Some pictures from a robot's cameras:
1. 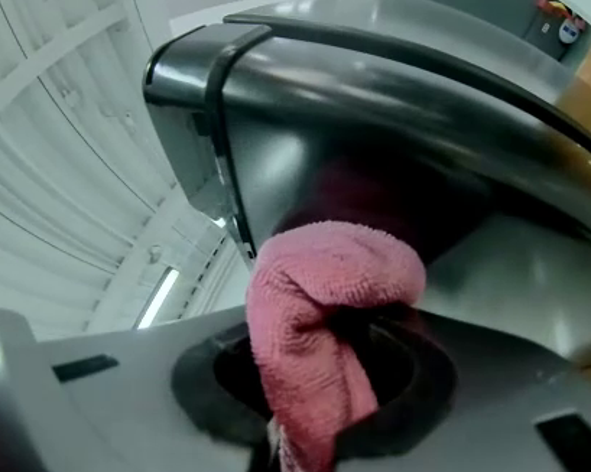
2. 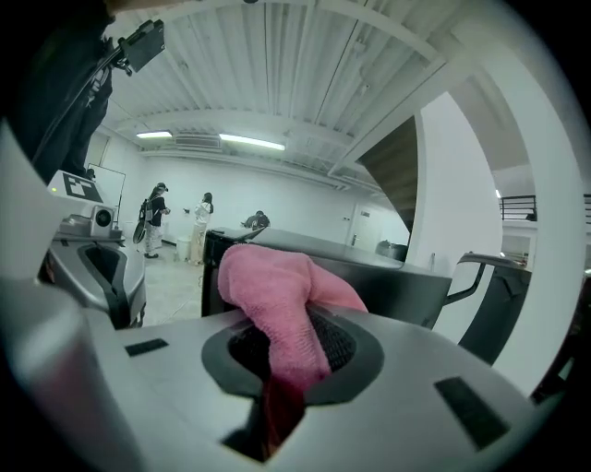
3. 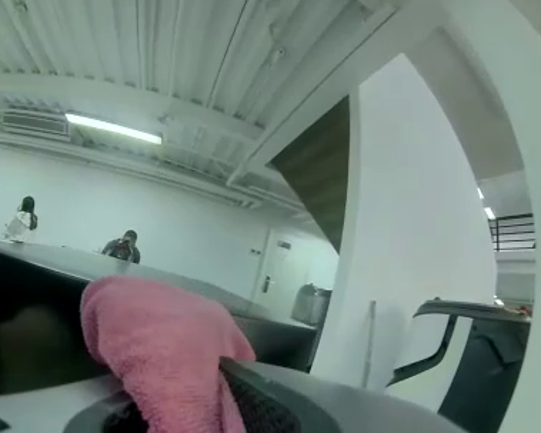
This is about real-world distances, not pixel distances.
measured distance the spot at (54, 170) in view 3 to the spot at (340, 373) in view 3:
4.6 metres
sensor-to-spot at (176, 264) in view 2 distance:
2.6 metres
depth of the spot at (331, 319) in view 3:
1.1 metres
